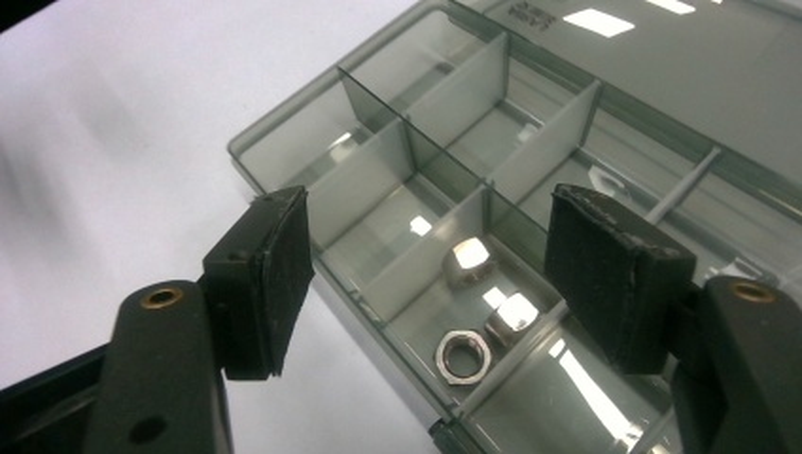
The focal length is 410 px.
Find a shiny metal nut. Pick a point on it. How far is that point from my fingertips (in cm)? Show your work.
Where the fingertips would meet: pixel (432, 258), depth ≈ 11.2 cm
Shiny metal nut: pixel (470, 339), depth ≈ 16.1 cm
Forward = object depth - fingertip depth = 16.1 - 11.2 = 4.9 cm
Right of the fingertips ≈ 1.9 cm
Down from the fingertips ≈ 3.6 cm
Straight-line distance = √(forward² + right² + down²) = √(4.9² + 1.9² + 3.6²) = 6.4 cm
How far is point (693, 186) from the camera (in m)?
0.146
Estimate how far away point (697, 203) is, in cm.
17.3
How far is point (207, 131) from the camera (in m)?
0.251
